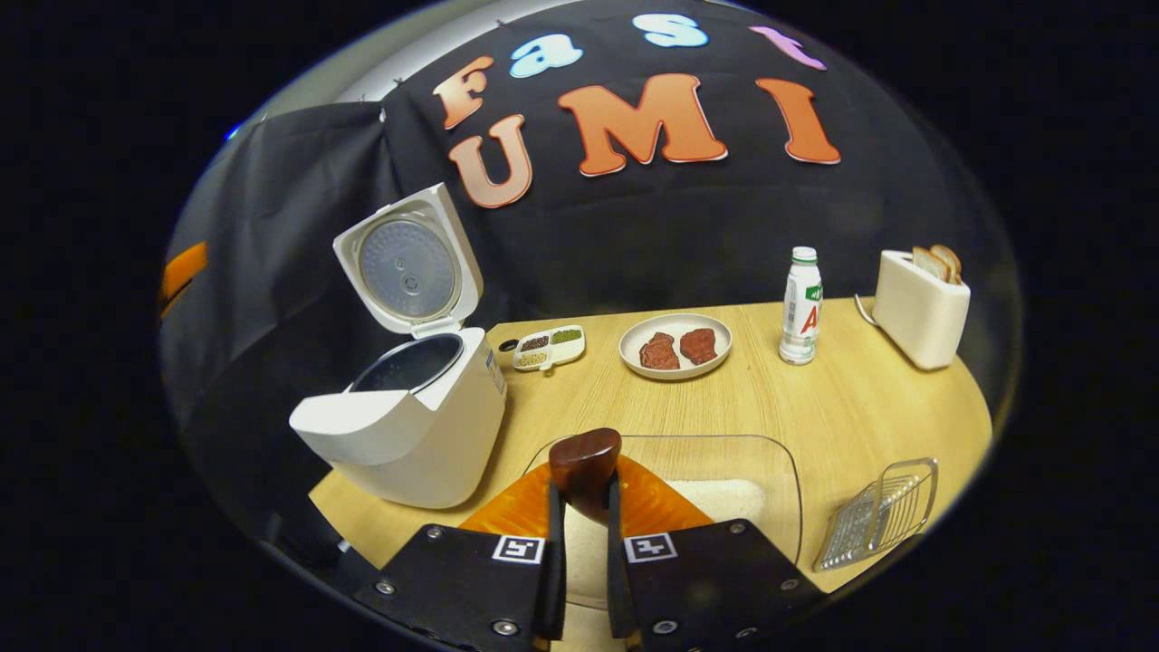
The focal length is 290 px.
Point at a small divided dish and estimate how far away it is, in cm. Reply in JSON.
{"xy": [549, 347], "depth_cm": 64.8}
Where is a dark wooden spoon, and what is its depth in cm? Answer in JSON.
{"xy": [581, 458], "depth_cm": 10.2}
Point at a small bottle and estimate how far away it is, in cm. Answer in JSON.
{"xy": [802, 288], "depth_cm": 31.6}
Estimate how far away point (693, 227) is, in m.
0.639
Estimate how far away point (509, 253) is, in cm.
90.3
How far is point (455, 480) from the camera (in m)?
0.265
